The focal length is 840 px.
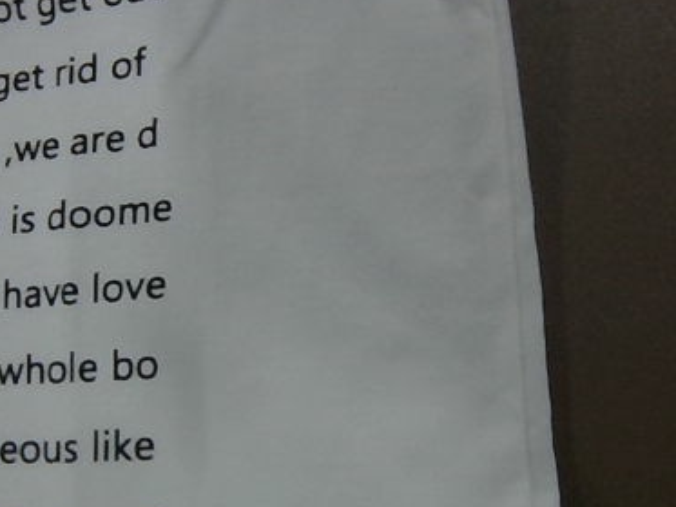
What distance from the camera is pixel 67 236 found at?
0.244 meters

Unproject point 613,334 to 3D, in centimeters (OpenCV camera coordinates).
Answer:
(6.9, 2.0, 20.8)

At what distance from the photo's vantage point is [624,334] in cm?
20.7

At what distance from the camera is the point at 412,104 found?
228 mm

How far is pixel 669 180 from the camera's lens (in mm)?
211

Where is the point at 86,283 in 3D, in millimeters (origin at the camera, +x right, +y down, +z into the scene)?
(-72, 9, 240)

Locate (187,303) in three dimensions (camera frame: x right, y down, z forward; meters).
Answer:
(-0.042, 0.014, 0.232)

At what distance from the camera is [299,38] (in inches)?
9.39

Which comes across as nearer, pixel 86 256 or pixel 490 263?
pixel 490 263

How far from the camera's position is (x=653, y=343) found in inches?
8.07

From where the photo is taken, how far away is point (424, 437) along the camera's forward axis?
0.212 meters

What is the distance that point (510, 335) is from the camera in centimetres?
21.2

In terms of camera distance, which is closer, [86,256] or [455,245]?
[455,245]

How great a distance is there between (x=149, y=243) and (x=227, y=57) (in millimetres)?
58

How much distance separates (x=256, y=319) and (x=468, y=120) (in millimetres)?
78

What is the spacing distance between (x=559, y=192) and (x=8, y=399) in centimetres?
16.4

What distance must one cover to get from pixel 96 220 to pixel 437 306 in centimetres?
10.1

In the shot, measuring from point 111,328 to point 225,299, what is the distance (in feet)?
0.114

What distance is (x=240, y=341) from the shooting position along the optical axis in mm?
227

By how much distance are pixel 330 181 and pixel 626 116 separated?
7.9 cm

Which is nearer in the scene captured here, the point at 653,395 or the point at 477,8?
the point at 653,395
